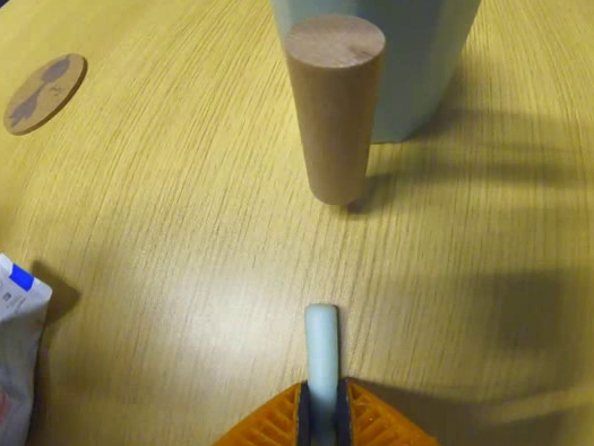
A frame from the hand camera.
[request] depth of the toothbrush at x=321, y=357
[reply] 132mm
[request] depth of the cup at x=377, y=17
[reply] 87mm
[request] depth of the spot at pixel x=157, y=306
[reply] 153mm
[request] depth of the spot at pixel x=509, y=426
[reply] 115mm
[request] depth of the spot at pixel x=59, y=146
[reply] 194mm
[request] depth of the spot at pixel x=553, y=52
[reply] 179mm
